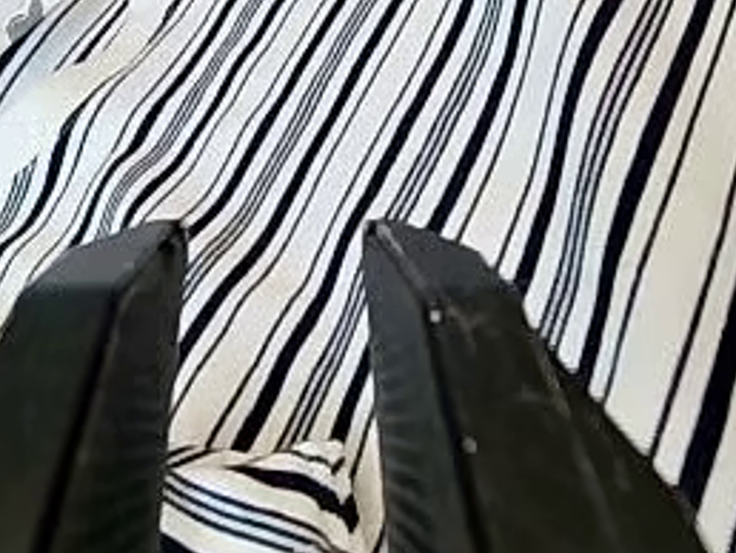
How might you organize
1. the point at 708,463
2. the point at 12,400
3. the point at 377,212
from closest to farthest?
the point at 12,400 → the point at 708,463 → the point at 377,212

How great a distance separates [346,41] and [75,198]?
3.22 inches

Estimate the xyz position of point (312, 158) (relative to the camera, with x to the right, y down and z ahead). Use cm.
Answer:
(-1.3, -2.8, 20.0)

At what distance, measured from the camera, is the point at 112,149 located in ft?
0.75

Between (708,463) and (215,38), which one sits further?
(215,38)

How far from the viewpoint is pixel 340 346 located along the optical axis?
0.544ft

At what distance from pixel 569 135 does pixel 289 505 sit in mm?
92

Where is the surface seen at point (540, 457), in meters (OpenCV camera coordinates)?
(0.012, 0.013, 0.064)

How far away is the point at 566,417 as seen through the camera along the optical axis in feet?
0.22

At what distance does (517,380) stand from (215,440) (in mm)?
101

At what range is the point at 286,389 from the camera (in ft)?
0.54

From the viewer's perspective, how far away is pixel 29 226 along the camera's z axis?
0.22 meters

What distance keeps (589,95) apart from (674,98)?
0.054 ft

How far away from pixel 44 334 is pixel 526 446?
0.04 metres

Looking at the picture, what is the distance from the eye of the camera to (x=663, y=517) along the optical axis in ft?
0.21

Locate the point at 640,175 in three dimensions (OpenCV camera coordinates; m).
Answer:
(0.051, -0.019, 0.167)

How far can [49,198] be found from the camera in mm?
222

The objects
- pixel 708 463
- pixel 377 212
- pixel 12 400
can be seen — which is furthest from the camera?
pixel 377 212

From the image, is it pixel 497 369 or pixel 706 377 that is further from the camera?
pixel 706 377

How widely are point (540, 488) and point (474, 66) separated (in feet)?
0.50

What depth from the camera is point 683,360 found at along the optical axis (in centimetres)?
14.4

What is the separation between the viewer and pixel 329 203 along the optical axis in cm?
19.0
